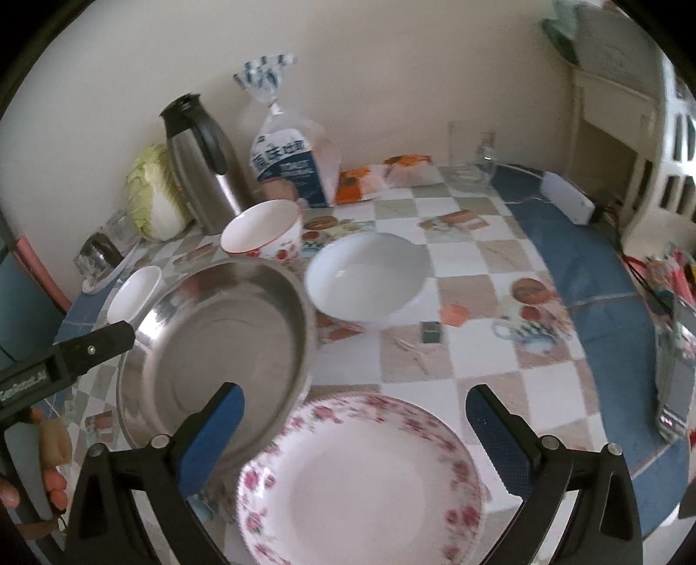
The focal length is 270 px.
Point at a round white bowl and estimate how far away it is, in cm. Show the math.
Location: (361, 277)
Endpoints: (304, 277), (426, 277)
Size in the image = 426 - 304 = 122 px
True size ≈ 11.3 cm
Depth = focal length × true size / size in the image = 270 × 11.3 / 122 = 25.0 cm
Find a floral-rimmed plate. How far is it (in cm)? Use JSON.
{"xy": [366, 479], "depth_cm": 17.5}
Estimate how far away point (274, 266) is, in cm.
25.7
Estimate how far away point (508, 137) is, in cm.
40.9
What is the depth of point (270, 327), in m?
0.251
